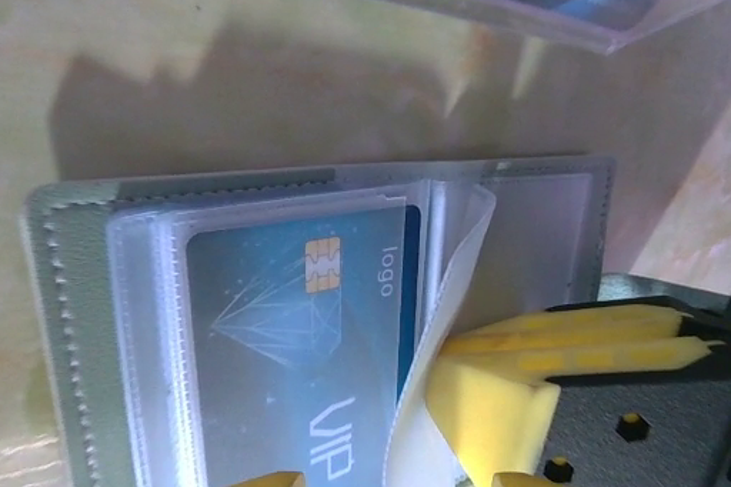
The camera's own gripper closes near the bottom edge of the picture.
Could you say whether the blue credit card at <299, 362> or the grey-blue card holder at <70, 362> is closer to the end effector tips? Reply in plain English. My pick is the blue credit card.
